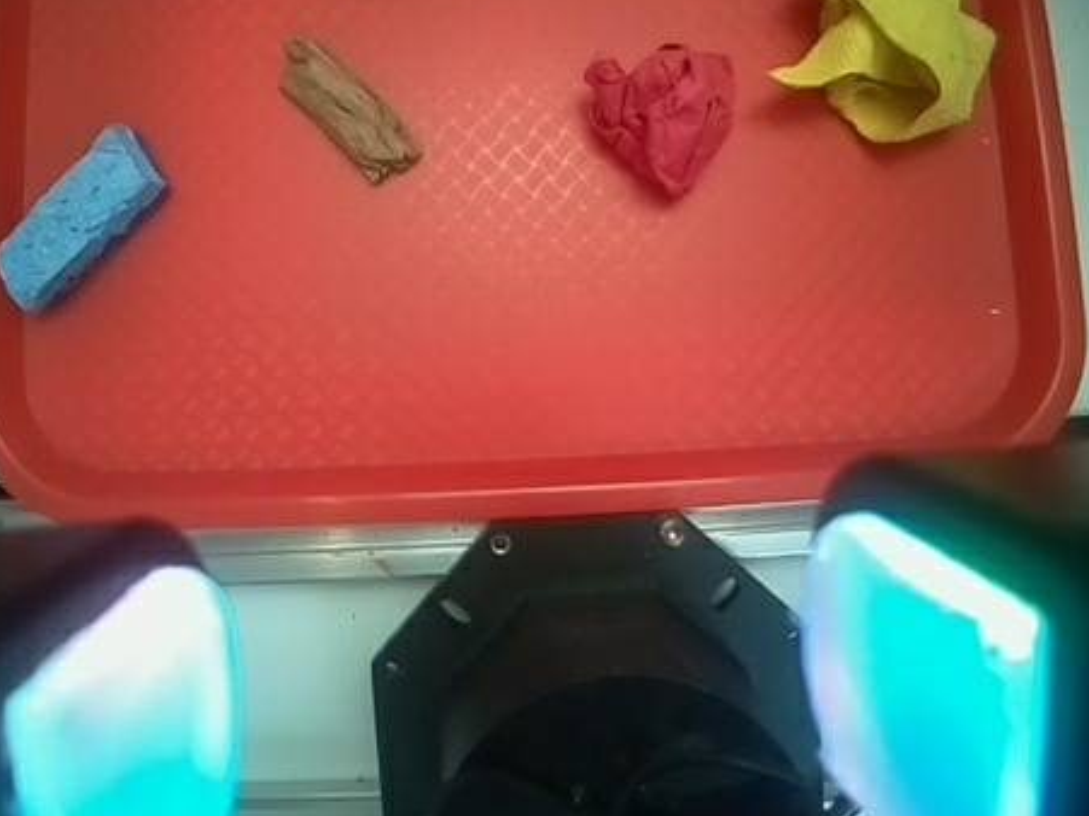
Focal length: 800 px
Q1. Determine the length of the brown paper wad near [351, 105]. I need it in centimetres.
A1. Estimated 6.5 cm.

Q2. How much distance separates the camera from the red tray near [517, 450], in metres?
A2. It's about 0.292 m away.

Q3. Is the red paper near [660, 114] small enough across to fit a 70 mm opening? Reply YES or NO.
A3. YES

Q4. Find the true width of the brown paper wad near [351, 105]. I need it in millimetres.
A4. Just about 24 mm.

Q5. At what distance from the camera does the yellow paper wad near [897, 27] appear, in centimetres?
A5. Somewhere near 26.5 cm.

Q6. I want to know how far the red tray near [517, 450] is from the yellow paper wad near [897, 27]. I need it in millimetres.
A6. Roughly 198 mm.

